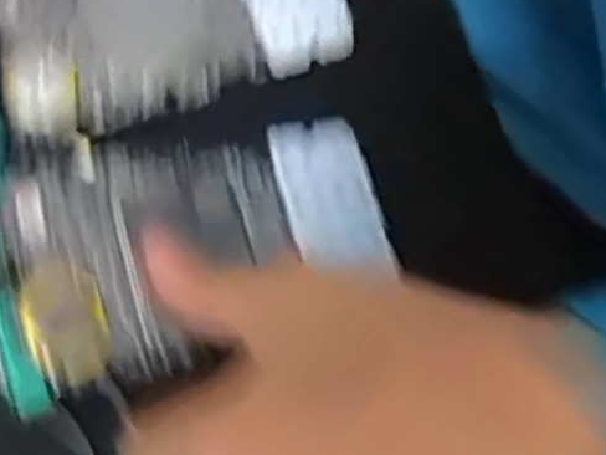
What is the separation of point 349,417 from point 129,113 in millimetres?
143

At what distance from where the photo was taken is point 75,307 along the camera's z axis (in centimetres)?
26.5

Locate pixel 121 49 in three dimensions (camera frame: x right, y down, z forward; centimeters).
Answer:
(-6.6, -6.5, 32.4)

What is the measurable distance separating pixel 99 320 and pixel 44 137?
0.256ft

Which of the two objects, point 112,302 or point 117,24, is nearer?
point 112,302

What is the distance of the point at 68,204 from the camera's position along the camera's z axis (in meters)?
0.27

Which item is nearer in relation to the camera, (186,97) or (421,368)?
(421,368)

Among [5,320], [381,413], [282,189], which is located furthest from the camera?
[282,189]

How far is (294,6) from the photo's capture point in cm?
33.6

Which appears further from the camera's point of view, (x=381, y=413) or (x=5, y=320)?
(x=5, y=320)

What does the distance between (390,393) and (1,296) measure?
11.7 cm

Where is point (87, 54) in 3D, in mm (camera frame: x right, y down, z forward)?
(-78, -63, 322)

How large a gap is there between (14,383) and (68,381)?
0.02 metres

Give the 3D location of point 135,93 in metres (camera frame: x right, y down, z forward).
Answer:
(-0.060, -0.048, 0.320)

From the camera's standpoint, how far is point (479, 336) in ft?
0.77

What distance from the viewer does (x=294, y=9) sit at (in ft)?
1.10

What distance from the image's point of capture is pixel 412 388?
0.23 meters

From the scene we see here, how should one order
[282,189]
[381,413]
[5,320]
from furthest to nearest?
[282,189] > [5,320] > [381,413]

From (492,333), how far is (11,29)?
203mm

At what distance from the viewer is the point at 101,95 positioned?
12.52 inches

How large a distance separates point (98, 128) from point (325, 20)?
93 mm

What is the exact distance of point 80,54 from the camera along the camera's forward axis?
1.053 feet

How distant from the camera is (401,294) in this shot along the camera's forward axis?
0.801ft
